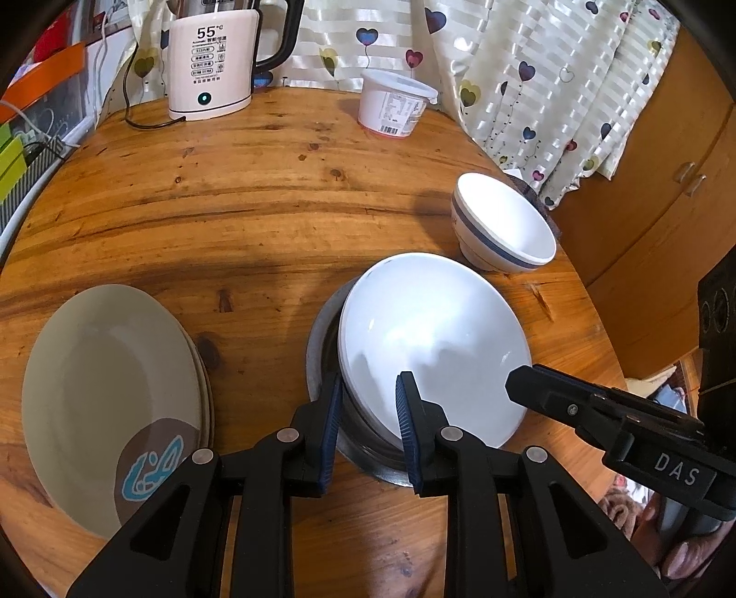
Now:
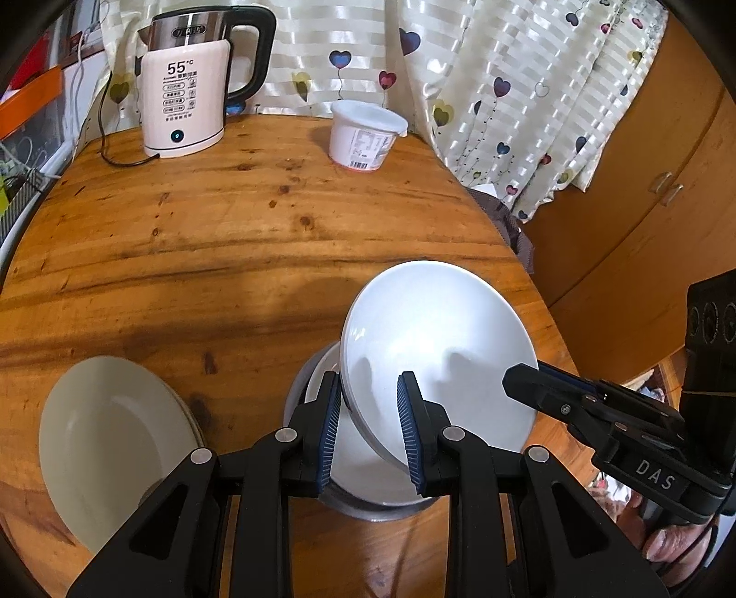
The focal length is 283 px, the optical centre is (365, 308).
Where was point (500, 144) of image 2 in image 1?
[526, 128]
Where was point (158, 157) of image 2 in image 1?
[183, 119]
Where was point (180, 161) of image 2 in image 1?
[206, 122]
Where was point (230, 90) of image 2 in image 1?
[258, 59]
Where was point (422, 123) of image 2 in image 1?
[450, 101]
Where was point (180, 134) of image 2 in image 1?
[207, 96]
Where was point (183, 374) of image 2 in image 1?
[194, 312]
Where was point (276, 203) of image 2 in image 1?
[306, 156]
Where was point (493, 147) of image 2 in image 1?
[519, 131]
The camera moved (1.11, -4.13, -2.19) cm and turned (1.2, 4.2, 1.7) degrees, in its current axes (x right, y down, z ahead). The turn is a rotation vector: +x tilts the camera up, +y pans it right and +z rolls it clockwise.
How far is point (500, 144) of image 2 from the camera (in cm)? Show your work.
Same point in image 1: (526, 128)
Lens distortion: too large to triangulate
Depth by eye ≈ 73.2 cm
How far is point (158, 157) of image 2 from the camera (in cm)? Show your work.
Same point in image 1: (183, 119)
Lens distortion: too large to triangulate
Depth by eye ≈ 29.4 cm
